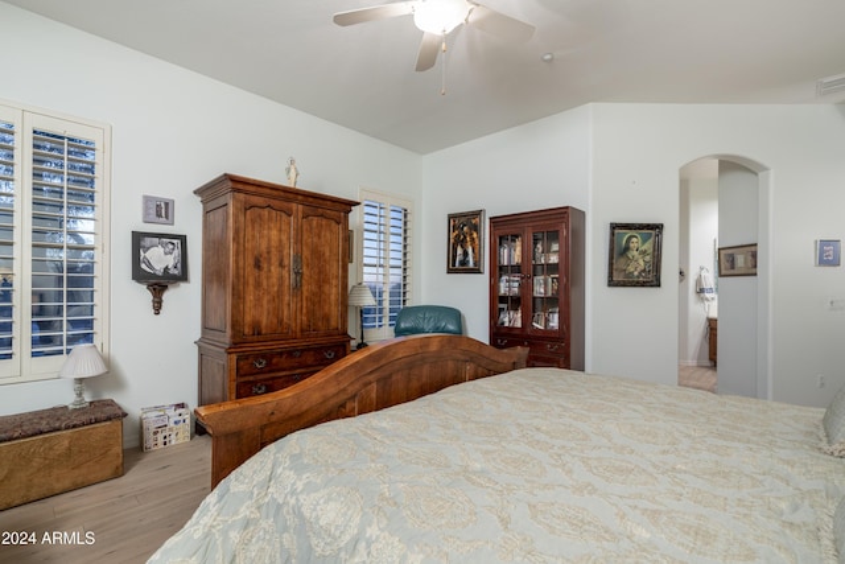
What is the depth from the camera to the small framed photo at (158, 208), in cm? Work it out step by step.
Edges: (142, 210), (174, 210)
Actual span across the view ≈ 24.6 cm
Apparent span = 174 - 142 = 32 px
Focal length ≈ 390 px
Distance = focal length * actual span / apparent span = 390 * 24.6 / 32 = 299.8 cm
